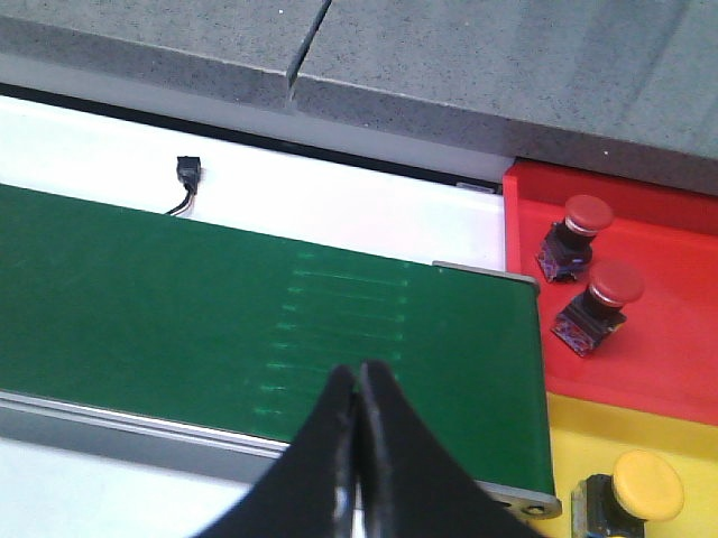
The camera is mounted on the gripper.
Starting at the middle of the photo, does the path to the red button @ (587, 212) head away from or towards the right border?
=> towards
If arms enter from the left and right edges of the photo and the nearer arm always does the grasp, should the left arm take the red button @ (587, 212)?
=> no
With 12 o'clock as straight ahead, which is closer to the direction of the yellow tray @ (591, 434) for a viewer in front of the camera looking back at it: 3 o'clock or 9 o'clock?
=> 9 o'clock
